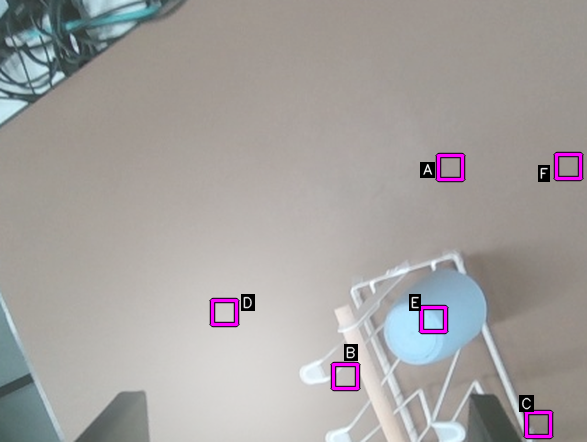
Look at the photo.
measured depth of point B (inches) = 26.5
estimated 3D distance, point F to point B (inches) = 14.2
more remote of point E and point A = point A
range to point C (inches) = 22.4
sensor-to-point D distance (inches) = 29.1
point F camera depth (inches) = 20.1
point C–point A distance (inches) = 11.7
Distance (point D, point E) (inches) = 14.6
